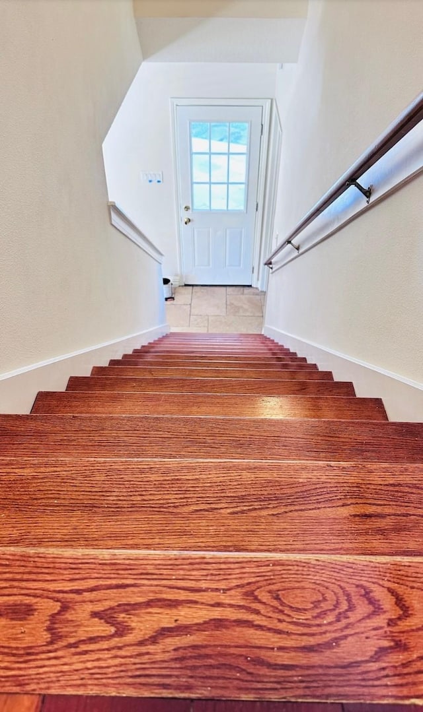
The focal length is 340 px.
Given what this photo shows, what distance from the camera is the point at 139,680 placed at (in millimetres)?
399

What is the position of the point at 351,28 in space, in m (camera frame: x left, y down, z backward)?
(-0.66, -1.55, -1.60)

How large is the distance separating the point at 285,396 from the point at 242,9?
2.79m

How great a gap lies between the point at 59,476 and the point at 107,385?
72cm

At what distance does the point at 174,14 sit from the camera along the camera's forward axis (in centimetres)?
237

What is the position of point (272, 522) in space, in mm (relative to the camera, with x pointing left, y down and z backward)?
(-111, 302, -613)

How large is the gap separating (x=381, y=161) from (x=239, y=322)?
3.23 m

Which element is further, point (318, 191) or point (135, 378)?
point (318, 191)

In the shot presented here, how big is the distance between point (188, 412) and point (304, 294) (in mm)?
1491

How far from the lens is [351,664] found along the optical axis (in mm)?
412

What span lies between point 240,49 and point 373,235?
7.78 ft

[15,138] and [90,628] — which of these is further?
[15,138]

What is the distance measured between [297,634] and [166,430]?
58 cm

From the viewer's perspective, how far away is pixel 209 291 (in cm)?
496

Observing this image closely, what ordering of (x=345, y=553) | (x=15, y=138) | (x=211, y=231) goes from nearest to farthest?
(x=345, y=553) → (x=15, y=138) → (x=211, y=231)

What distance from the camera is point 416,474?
2.38ft

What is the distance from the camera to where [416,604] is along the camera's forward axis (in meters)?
0.47

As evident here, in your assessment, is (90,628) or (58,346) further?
(58,346)

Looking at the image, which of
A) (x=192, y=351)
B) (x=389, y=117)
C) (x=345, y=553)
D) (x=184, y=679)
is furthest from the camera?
(x=192, y=351)

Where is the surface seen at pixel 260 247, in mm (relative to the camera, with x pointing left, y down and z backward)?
(-689, -1517, -4742)

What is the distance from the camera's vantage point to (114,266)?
2.02 metres

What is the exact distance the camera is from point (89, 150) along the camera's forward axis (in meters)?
1.57

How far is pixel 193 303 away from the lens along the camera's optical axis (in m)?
4.75
